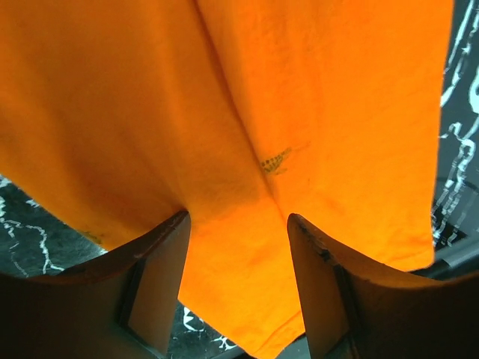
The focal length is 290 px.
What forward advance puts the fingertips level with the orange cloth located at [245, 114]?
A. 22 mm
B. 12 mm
A

